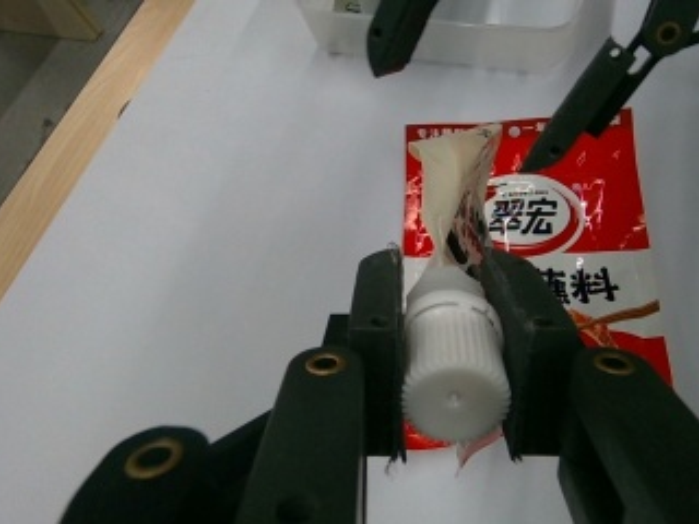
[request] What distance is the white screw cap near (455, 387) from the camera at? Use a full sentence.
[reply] The distance between the lens and the white screw cap near (455, 387) is 80 mm.
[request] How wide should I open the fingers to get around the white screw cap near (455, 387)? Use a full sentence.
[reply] For the white screw cap near (455, 387), the width is 16 mm.
